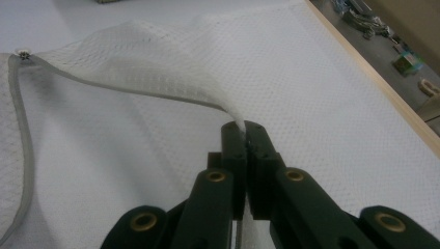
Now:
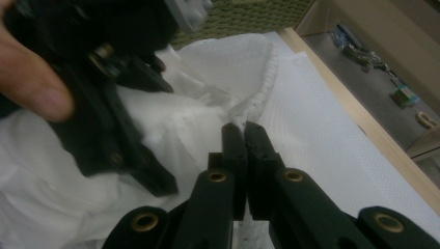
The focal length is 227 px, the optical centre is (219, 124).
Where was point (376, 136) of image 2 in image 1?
[387, 94]
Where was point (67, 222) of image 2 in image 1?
out of view
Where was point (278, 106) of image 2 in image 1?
[274, 59]
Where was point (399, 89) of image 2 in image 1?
[401, 56]
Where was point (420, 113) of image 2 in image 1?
[423, 81]
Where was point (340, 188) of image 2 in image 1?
[349, 152]
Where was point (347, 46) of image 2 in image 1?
[347, 11]
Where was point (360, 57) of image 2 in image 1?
[361, 23]
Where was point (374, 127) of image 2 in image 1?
[385, 84]
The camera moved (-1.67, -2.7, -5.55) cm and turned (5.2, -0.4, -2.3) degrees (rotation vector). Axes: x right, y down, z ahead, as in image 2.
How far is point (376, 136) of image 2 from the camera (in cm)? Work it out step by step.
Same point in image 1: (387, 94)
Lens distortion: small
Corrected for the turn = (387, 94) rotated by (-5.2, 0.4, 2.3) degrees = (389, 121)
Parallax in y = 121 − 136 = -15 px
Pixels from centre = 121 − 124 = -3 px
Depth = (focal length × move down − pixels from centre × move ahead) ÷ parallax = (227 × (-2.7) − (-3) × (-5.55)) ÷ (-15) = (-612.9 − 16.65) ÷ (-15) = -629.55 ÷ (-15) = 42.0 cm
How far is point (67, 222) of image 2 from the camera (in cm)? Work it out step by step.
Same point in image 1: out of view, so can't triangulate
Estimated depth ≈ 17.3 cm
